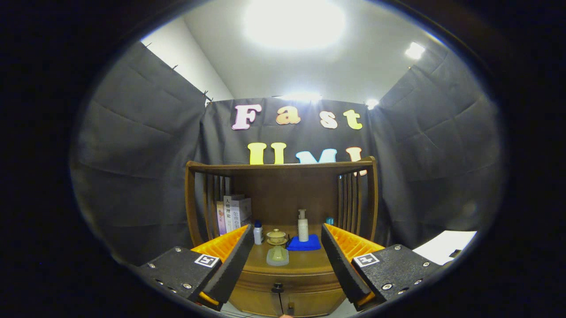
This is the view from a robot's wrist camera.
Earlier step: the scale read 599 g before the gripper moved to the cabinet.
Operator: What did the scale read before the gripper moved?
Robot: 599 g
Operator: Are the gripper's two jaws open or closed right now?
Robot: The jaws are open, with a gap between them.
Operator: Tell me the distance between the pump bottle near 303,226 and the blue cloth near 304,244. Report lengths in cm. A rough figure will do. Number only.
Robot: 10
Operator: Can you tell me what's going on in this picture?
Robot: A fisheye view shows two black and orange gripper jaws in front of a wooden cabinet holding bottles, a small pot and other items, with dark curtains and colourful letters around it.
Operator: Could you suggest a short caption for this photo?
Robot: A gripper reaches toward a wooden cabinet beneath colourful letters on a dark curtain.
